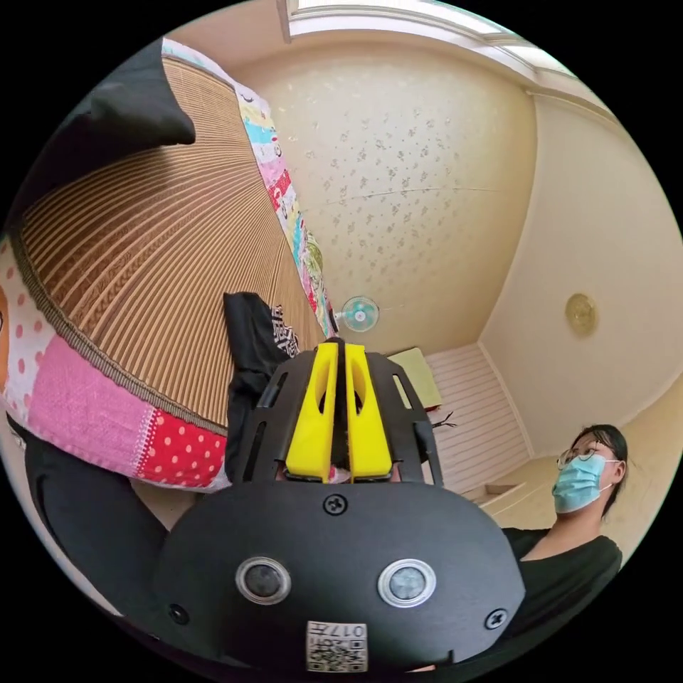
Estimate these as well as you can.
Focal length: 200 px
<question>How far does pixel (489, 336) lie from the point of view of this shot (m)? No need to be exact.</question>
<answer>3.7 m</answer>
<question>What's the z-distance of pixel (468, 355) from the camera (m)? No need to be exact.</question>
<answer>4.0 m</answer>
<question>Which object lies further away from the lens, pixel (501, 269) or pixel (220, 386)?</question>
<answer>pixel (501, 269)</answer>
